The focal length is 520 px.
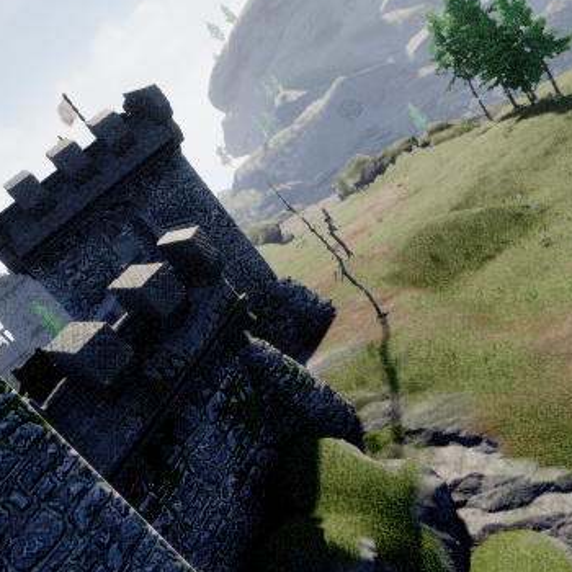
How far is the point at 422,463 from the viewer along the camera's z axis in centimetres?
1660

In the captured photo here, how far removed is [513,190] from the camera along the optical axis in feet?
113

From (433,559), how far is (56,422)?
1058 cm

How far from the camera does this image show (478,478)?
1639 centimetres

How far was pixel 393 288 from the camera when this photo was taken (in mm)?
28547

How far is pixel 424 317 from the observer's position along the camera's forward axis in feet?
79.9

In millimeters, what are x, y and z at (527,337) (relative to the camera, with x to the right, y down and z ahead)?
(8583, 1878, 20097)

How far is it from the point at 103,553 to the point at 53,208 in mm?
19252

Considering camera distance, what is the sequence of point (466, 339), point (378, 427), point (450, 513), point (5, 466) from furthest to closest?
point (466, 339) → point (378, 427) → point (450, 513) → point (5, 466)

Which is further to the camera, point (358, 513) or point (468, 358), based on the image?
point (468, 358)

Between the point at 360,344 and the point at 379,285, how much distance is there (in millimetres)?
5466

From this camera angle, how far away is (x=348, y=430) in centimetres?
2021

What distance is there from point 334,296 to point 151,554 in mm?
23858

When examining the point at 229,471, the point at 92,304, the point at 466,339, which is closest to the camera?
the point at 229,471

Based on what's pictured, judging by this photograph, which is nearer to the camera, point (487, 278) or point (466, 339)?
point (466, 339)

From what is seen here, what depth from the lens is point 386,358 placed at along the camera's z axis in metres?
22.8

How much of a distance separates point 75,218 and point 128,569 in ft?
63.5

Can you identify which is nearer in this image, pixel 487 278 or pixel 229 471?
pixel 229 471

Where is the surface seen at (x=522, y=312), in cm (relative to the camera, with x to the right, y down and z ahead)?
(934, 110, 2232)

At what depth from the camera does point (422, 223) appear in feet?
108

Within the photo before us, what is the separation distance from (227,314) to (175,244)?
314 centimetres

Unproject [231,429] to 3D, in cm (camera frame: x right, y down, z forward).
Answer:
(-196, 496, 1799)

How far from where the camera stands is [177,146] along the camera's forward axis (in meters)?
26.9
